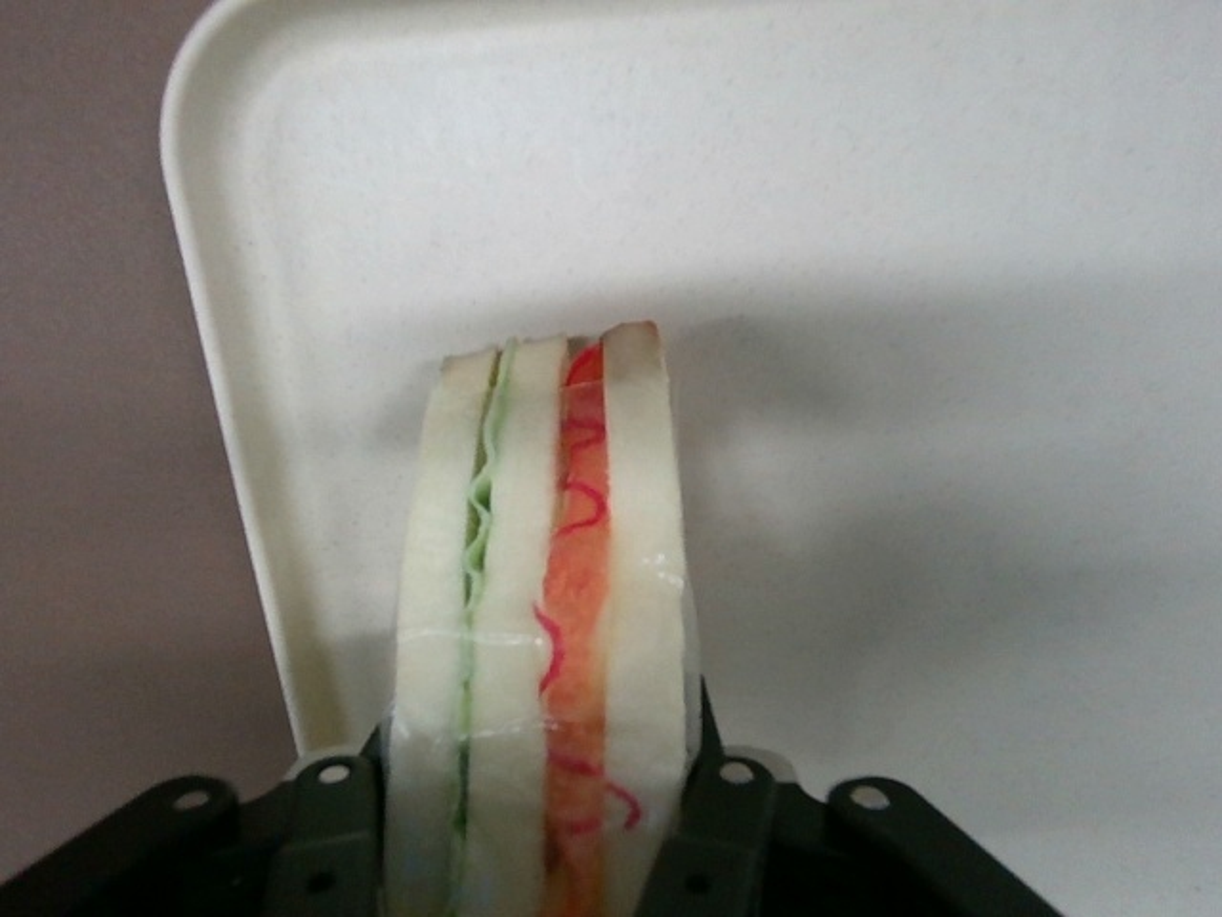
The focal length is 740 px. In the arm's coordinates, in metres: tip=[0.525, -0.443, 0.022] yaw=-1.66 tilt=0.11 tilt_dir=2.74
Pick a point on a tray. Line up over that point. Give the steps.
Tray: pixel (913, 234)
Spot straight below the gripper: (569, 655)
Offset right in the picture ≈ 0.073 m
Offset up in the picture ≈ 0.100 m
Picture right, in the arm's axes = (cos(yaw), sin(yaw)) = (cos(-1.66), sin(-1.66)) = (-0.089, -0.996)
Picture up, in the arm's axes = (-sin(yaw), cos(yaw)) = (0.996, -0.089)
Move = offset right × picture right + offset up × picture up = 0.073 × (-0.089, -0.996) + 0.100 × (0.996, -0.089) = (0.093, -0.082) m
Target = tip + move = (0.525, -0.443) + (0.093, -0.082) = (0.618, -0.525) m
Distance to move = √(0.093² + (-0.082)²) = 0.124 m
Already lined up (within 0.02 m)? 0.124 ≥ 0.02, so no
